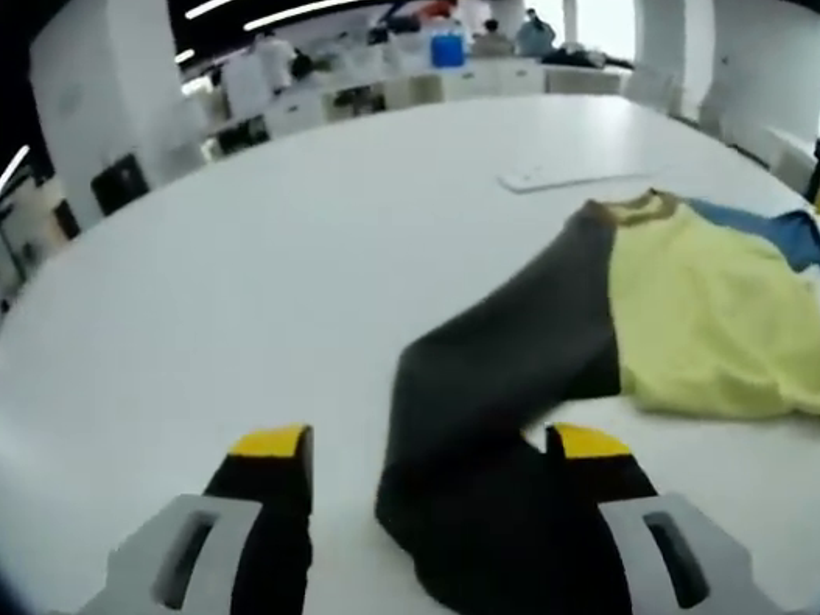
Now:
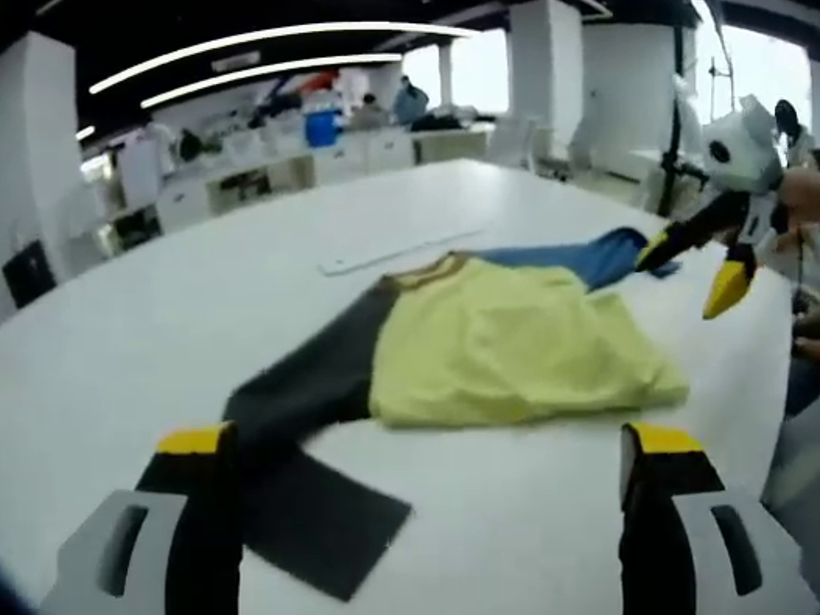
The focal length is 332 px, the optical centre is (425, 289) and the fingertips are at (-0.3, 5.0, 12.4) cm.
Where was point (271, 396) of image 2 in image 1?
[475, 349]
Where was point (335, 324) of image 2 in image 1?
[548, 257]
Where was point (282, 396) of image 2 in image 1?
[492, 351]
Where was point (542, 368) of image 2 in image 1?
[775, 355]
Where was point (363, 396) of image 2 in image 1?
[610, 362]
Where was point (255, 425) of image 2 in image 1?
[463, 390]
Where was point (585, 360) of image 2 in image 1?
[817, 354]
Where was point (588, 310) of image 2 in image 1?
[806, 295]
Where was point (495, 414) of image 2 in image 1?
[742, 406]
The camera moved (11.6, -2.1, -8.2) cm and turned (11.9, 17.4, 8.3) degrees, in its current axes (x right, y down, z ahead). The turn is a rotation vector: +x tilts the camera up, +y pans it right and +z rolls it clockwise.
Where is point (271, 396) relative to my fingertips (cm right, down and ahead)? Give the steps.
Same point in image 1: (475, 349)
Lens distortion: too large to triangulate
Depth ≈ 24.9 cm
Right of the camera ≈ -13.0 cm
Down from the camera ≈ 9.1 cm
From the fingertips = (right, down, depth) − fingertips = (-13.0, 9.1, 24.9) − (-0.3, 5.0, 12.4) = (-12.7, 4.1, 12.5) cm
Between the fingers? no
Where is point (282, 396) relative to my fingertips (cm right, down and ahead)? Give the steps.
Same point in image 1: (492, 351)
Lens distortion: too large to triangulate
Depth ≈ 25.2 cm
Right of the camera ≈ -12.1 cm
Down from the camera ≈ 9.1 cm
From the fingertips = (right, down, depth) − fingertips = (-12.1, 9.1, 25.2) − (-0.3, 5.0, 12.4) = (-11.8, 4.1, 12.8) cm
Between the fingers? no
